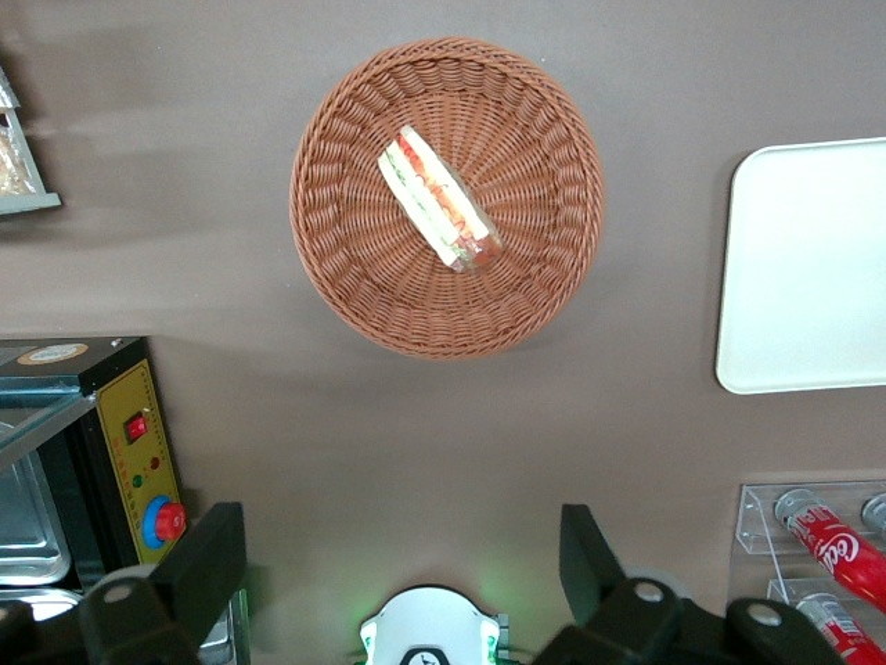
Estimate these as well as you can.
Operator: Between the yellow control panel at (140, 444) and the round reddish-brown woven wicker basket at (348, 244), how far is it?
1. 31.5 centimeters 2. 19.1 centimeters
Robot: 1. 31.5 centimeters
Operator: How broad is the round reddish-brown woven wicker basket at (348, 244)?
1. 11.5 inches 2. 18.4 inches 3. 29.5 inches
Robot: 1. 11.5 inches
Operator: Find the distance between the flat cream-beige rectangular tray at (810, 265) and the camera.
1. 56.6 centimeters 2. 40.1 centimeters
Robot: 1. 56.6 centimeters
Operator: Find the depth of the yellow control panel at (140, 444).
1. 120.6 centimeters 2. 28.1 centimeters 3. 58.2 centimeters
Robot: 3. 58.2 centimeters
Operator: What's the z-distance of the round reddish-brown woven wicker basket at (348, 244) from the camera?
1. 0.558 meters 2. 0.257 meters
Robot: 1. 0.558 meters
